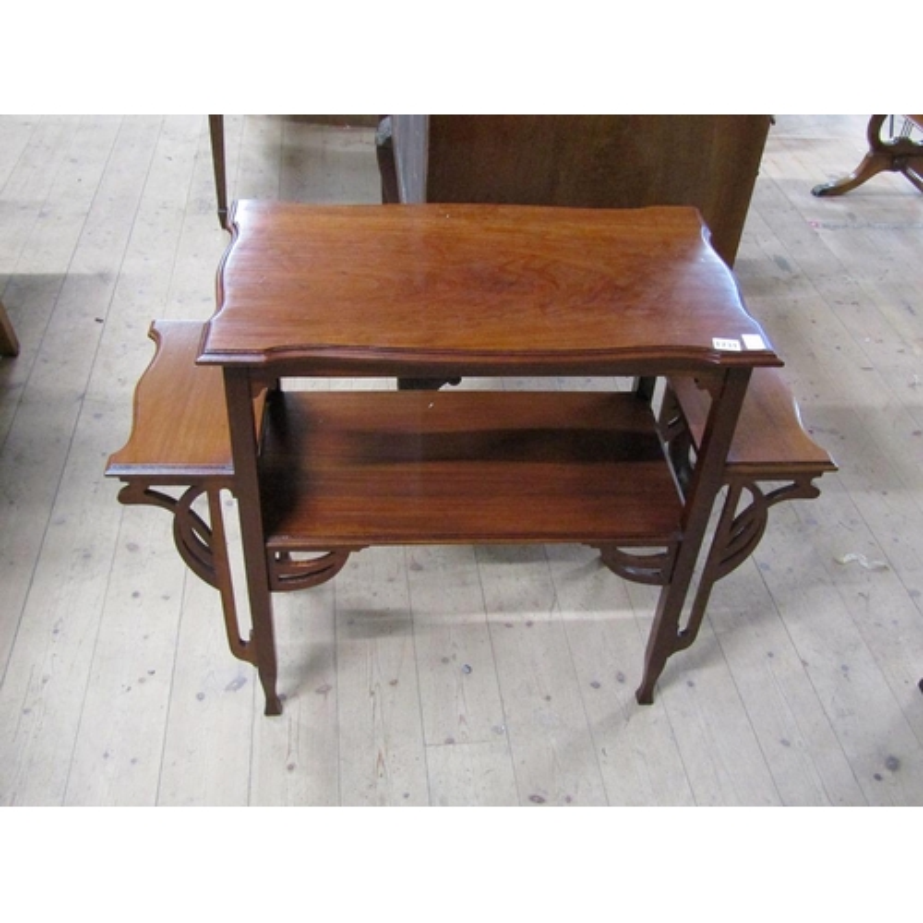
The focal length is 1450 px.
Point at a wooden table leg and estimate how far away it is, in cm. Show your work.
Pixel: (251, 532)
Endpoints: (237, 370), (274, 713)
Apparent span = sqrt((274 - 237)^2 + (713 - 370)^2) = 345 px
True span ≈ 44.0 cm
Depth = focal length * true span / apparent span = 1450 * 44.0 / 345 = 184.9 cm
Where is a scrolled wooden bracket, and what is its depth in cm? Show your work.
Pixel: (200, 549)
Endpoints: (143, 482), (255, 663)
Apparent span = sqrt((255 - 143)^2 + (663 - 482)^2) = 213 px
True span ≈ 28.7 cm
Depth = focal length * true span / apparent span = 1450 * 28.7 / 213 = 195.4 cm
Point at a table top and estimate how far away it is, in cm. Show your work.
Pixel: (477, 290)
Endpoints: (222, 285), (737, 296)
Apparent span = sqrt((737 - 222)^2 + (296 - 285)^2) = 515 px
True span ≈ 63.9 cm
Depth = focal length * true span / apparent span = 1450 * 63.9 / 515 = 179.9 cm
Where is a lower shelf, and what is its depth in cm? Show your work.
Pixel: (464, 469)
Endpoints: (261, 466), (671, 473)
Apparent span = sqrt((671 - 261)^2 + (473 - 466)^2) = 410 px
True span ≈ 56.7 cm
Depth = focal length * true span / apparent span = 1450 * 56.7 / 410 = 200.5 cm
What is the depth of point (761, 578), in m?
2.429
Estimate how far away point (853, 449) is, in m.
2.704
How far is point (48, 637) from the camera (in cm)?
225.3
